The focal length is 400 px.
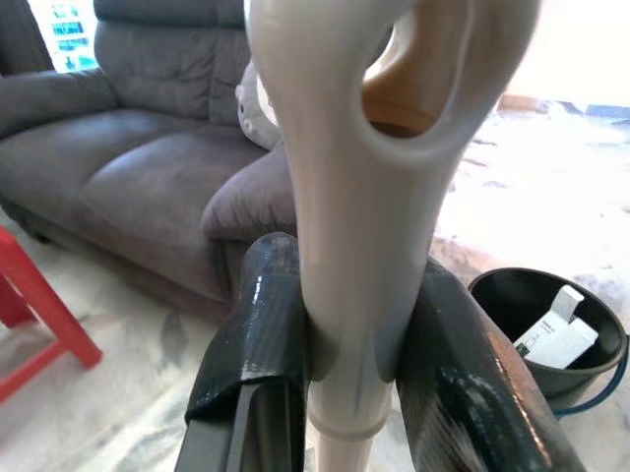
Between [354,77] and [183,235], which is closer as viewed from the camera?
[354,77]

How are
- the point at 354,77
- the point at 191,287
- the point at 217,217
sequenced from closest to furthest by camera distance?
the point at 354,77, the point at 217,217, the point at 191,287

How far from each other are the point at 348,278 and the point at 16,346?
1.329 metres

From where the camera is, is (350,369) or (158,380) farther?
(158,380)

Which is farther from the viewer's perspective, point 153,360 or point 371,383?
point 153,360

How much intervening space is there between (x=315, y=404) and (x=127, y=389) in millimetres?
1053

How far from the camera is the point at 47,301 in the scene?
89.3 cm

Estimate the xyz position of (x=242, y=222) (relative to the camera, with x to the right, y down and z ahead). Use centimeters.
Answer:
(-13.7, -1.5, 71.6)

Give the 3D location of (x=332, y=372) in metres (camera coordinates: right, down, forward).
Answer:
(0.003, 0.028, 0.078)

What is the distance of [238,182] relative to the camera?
765 millimetres

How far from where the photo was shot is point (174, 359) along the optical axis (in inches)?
40.91

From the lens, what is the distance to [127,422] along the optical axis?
0.900 meters

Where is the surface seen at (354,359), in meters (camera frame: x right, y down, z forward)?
(0.007, 0.024, 0.073)

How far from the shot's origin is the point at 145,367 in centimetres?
102.1

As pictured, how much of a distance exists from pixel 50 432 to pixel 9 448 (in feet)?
0.254

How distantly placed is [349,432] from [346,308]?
0.050m

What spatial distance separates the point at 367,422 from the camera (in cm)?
9.6

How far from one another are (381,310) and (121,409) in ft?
3.493

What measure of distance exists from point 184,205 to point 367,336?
87.6cm

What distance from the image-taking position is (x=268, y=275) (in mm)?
76

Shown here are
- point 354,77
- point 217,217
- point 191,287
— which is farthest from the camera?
point 191,287

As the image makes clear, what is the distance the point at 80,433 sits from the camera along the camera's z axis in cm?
88.3

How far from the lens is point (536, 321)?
0.918m
